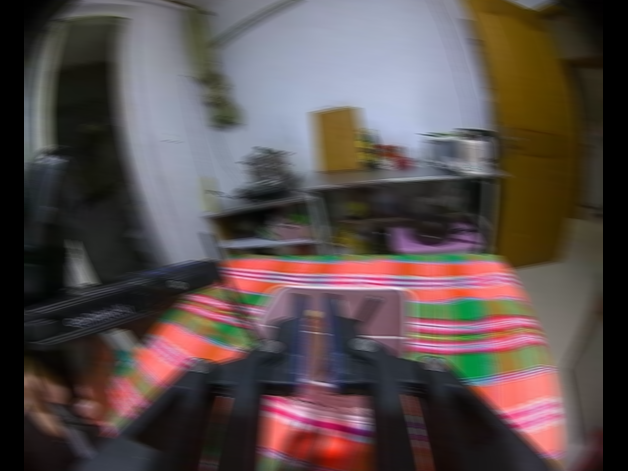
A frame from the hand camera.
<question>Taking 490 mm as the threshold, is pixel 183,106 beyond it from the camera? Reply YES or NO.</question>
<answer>YES</answer>
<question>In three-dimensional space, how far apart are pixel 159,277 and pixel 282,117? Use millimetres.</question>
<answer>I'd say 1649 mm.</answer>
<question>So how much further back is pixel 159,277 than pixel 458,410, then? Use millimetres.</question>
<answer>Pixel 159,277 sits 64 mm further back.</answer>
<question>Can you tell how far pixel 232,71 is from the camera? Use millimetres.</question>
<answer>The depth is 1371 mm.</answer>
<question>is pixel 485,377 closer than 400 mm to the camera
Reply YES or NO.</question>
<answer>YES</answer>
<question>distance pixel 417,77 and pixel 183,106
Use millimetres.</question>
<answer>That's roughly 1565 mm.</answer>
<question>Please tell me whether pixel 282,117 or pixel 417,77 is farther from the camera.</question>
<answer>Pixel 282,117, by depth.</answer>
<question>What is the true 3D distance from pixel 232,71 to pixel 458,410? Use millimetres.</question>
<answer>The distance is about 2019 mm.</answer>
